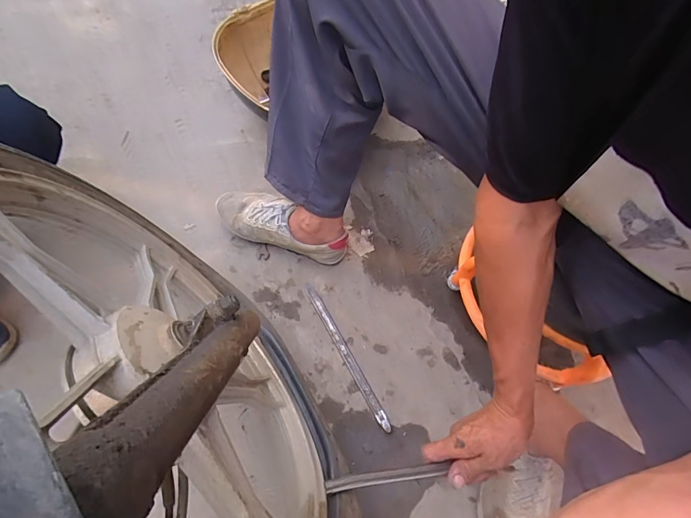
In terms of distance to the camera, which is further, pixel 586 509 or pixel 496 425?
pixel 496 425

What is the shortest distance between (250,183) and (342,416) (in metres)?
0.515

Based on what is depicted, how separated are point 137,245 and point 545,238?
0.487 m

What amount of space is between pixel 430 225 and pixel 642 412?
0.502 metres

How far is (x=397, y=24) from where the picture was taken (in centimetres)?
42.7

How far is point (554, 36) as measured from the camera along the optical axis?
245 mm

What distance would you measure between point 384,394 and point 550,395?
10.29 inches

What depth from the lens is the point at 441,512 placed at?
24.26 inches

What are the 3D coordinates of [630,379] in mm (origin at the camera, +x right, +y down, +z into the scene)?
(293, 124, 408)

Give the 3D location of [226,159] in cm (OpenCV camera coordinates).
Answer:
(-27.1, -22.7, 90.2)

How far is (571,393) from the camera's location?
70.7 cm

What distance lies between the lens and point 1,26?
102.5cm

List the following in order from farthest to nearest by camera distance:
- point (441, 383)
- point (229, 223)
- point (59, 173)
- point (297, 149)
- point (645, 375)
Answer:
point (229, 223) → point (441, 383) → point (297, 149) → point (59, 173) → point (645, 375)

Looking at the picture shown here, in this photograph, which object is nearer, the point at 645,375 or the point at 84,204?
the point at 645,375

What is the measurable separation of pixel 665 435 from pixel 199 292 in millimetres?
572

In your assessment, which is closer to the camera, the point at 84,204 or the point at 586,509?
the point at 586,509

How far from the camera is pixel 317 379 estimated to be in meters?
0.693

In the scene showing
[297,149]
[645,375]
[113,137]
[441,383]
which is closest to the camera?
[645,375]

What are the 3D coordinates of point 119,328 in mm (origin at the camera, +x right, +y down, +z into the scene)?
(-194, 60, 341)

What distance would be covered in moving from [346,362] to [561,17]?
58.7 cm

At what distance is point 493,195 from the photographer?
37.9 centimetres

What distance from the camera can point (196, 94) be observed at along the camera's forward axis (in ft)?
3.185

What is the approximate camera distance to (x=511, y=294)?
15.83 inches
